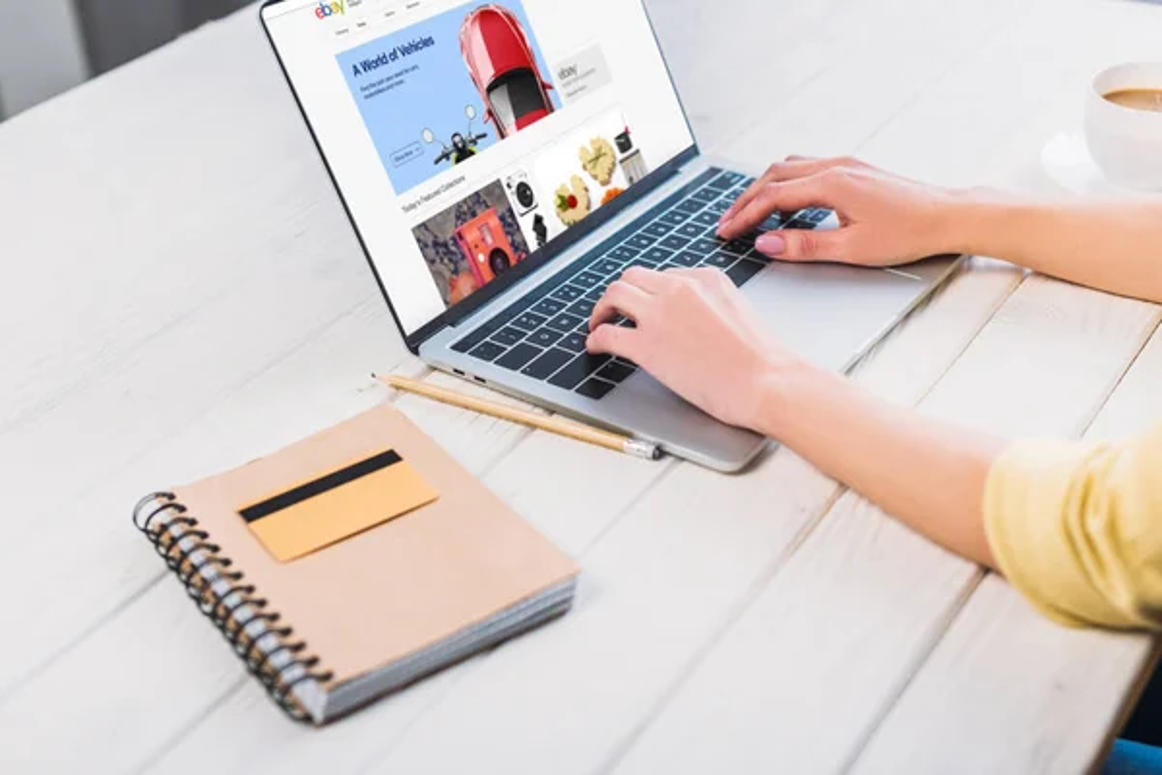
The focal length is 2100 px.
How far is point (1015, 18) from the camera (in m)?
1.554
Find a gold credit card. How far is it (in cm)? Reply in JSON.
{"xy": [337, 506], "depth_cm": 99.6}
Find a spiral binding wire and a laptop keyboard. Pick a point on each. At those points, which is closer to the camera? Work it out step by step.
Spiral binding wire: pixel (229, 601), depth ≈ 94.3 cm
Laptop keyboard: pixel (583, 283), depth ≈ 119.6 cm
Comparison: 94.3 < 119.6
Answer: spiral binding wire
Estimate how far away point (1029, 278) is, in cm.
119.0
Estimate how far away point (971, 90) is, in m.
1.436
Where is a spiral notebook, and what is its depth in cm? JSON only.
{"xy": [355, 562], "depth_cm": 96.1}
